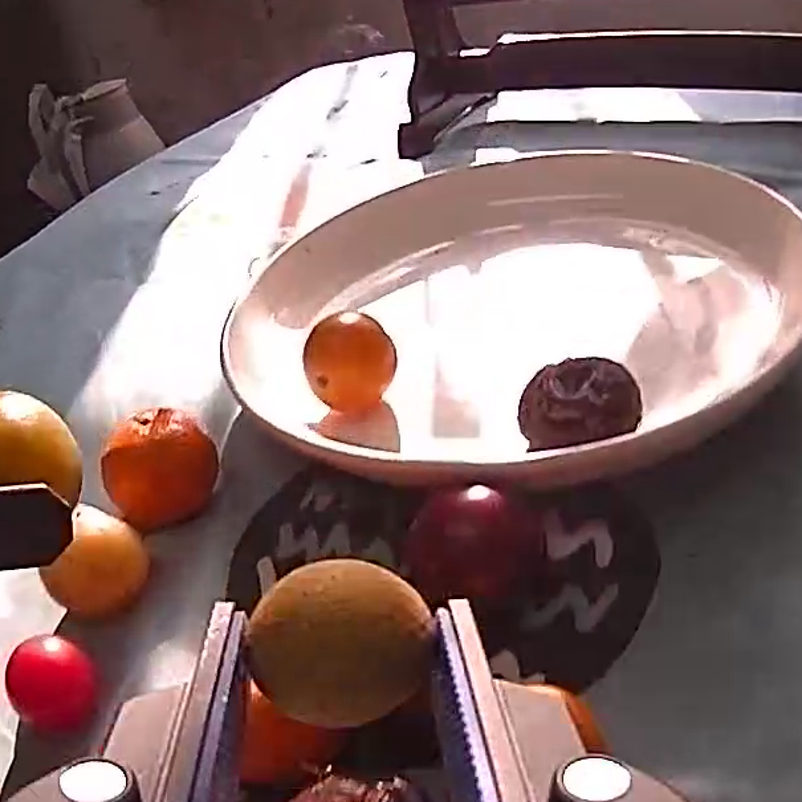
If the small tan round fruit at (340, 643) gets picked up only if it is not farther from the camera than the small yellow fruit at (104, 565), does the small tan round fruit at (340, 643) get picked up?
yes
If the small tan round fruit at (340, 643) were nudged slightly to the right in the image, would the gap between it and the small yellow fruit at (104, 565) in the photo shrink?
no
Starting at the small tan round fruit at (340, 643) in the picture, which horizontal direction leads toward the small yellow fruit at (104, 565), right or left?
left
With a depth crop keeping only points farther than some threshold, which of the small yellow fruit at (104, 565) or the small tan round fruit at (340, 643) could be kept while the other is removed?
the small yellow fruit
